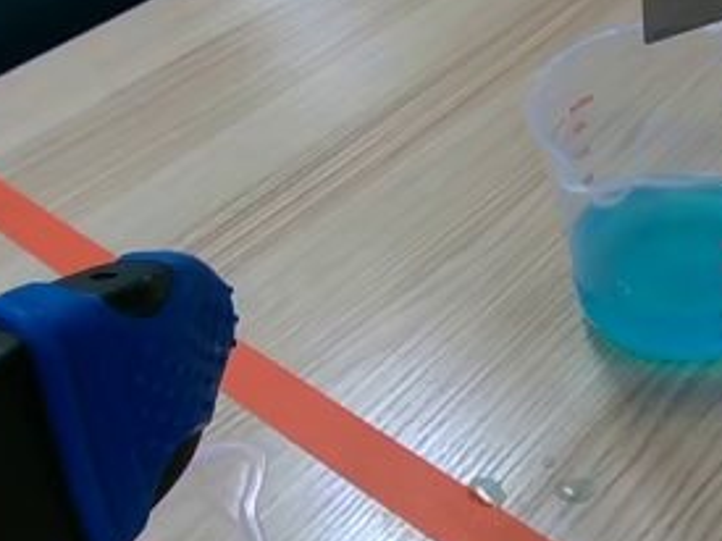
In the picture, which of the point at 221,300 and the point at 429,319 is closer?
the point at 221,300

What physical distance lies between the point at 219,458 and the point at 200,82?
252 mm

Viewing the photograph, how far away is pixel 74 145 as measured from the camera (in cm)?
52.5

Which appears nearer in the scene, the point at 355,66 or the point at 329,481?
the point at 329,481

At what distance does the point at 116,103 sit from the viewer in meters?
0.546

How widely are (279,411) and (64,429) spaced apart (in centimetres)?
27.0

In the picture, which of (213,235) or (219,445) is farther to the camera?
(213,235)

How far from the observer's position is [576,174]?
0.296 meters

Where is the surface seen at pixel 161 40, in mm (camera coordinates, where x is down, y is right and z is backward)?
(-126, -106, -590)

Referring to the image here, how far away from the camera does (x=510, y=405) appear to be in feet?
1.112

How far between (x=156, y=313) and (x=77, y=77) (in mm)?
504

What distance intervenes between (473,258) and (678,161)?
8.7cm

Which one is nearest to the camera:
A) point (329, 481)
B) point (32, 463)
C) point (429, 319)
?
point (32, 463)

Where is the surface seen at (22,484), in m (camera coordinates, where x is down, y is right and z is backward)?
(0.018, -0.028, -0.094)

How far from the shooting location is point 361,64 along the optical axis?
529mm

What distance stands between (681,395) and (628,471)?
0.035 metres

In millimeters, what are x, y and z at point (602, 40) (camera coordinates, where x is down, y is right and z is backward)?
(-77, 80, -335)

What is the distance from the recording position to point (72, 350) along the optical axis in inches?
3.61

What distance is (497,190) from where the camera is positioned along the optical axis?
0.428m

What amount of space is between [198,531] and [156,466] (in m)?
0.238

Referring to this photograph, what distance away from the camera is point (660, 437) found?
314mm

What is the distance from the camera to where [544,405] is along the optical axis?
335mm

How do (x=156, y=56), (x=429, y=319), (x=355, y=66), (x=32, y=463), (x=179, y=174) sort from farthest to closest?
(x=156, y=56)
(x=355, y=66)
(x=179, y=174)
(x=429, y=319)
(x=32, y=463)
